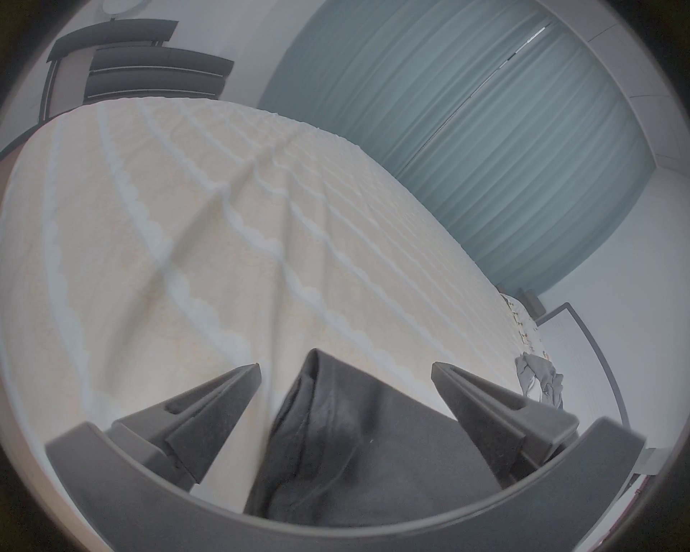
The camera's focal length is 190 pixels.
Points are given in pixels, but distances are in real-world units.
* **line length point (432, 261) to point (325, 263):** 13.4 in.
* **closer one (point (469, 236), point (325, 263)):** Point (325, 263).
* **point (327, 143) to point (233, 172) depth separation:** 15.7 in.
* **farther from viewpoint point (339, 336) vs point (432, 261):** Point (432, 261).
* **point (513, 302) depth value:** 42.3 in.
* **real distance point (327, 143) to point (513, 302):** 61.1 in.
